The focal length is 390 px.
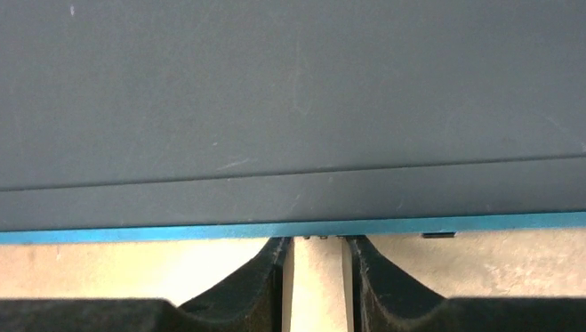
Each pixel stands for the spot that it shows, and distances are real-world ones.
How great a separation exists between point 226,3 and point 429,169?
0.078 meters

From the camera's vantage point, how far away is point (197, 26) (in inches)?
4.83

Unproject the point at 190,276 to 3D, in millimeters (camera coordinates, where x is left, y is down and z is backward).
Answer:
(49, 53, -188)

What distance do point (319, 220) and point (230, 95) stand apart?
48 millimetres

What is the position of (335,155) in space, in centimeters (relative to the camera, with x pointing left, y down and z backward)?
(-1.3, -0.3, -11.9)

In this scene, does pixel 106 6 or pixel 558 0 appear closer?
pixel 558 0

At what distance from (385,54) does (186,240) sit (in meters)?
0.126

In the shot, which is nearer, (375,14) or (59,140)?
(375,14)

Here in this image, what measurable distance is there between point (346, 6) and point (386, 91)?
2.6cm

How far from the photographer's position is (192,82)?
0.126 metres

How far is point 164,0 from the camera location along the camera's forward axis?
124 millimetres

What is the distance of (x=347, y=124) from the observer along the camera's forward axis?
0.382 feet

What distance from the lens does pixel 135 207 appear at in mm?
138

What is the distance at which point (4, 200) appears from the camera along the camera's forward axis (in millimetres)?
150

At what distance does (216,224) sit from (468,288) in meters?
0.109

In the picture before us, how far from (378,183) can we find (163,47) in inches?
3.13

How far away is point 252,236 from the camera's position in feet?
0.426

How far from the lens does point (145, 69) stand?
12.9 cm

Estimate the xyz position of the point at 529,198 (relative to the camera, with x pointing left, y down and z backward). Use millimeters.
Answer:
(-69, 9, -107)

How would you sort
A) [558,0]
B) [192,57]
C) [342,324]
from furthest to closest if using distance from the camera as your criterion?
[342,324]
[192,57]
[558,0]

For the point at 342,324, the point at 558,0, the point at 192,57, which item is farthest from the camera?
the point at 342,324

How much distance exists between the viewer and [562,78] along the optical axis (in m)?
0.100
